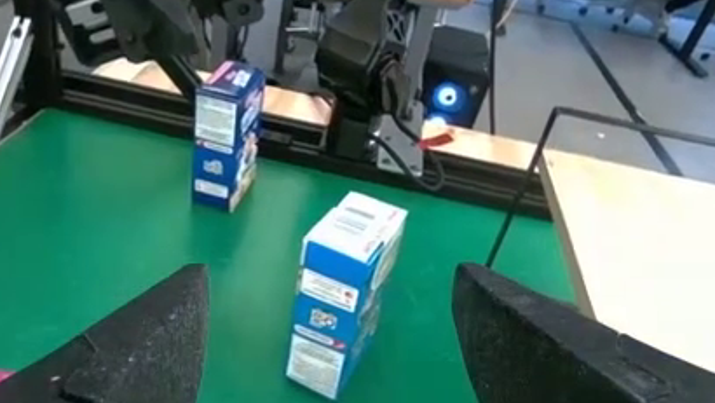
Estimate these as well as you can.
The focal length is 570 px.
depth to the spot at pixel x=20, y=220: 47cm
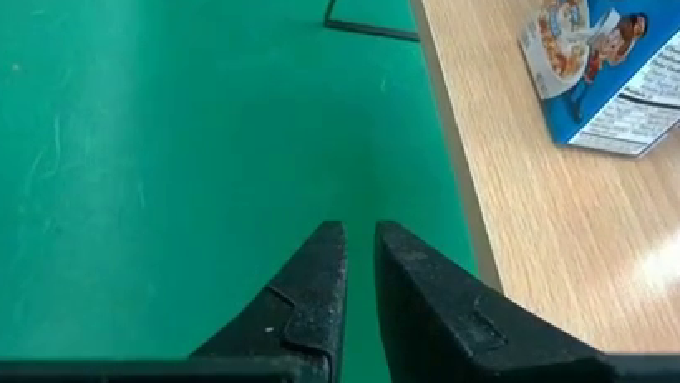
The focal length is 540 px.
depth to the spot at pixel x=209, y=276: 31cm
